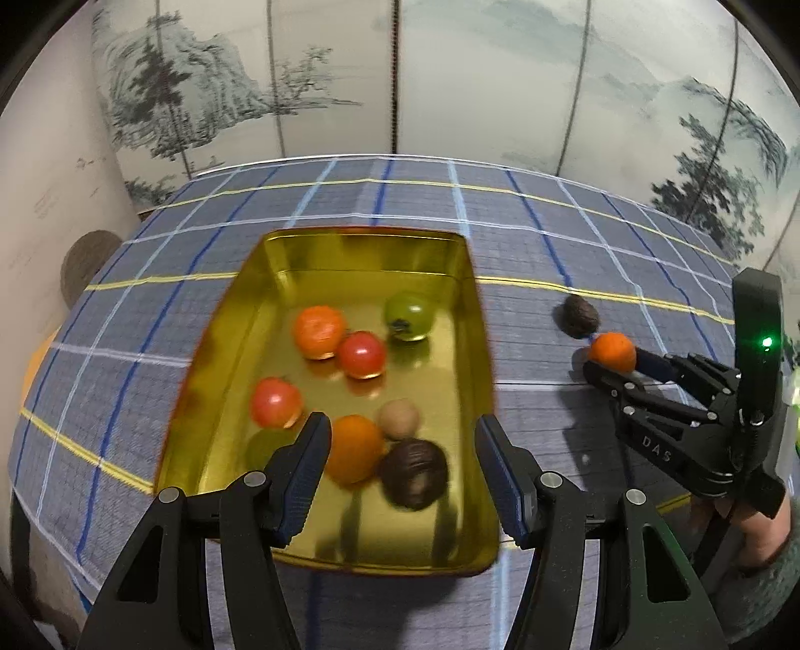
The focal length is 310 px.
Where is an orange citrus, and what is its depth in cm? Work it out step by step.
Position in the image: (319, 331)
Endpoints: (291, 333), (346, 333)
Size in pixels = 346 - 291 = 55 px
True size: about 3.8 cm
Distance from the camera = focal length * true size / size in pixels = 310 * 3.8 / 55 = 21.4 cm
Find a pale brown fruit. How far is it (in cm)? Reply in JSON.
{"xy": [398, 419], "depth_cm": 17.0}
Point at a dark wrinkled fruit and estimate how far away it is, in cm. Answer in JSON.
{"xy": [413, 473], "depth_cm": 14.5}
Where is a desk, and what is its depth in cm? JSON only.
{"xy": [150, 310], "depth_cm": 24.9}
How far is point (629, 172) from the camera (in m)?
0.63
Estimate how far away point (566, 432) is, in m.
0.18
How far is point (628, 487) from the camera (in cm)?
15.4
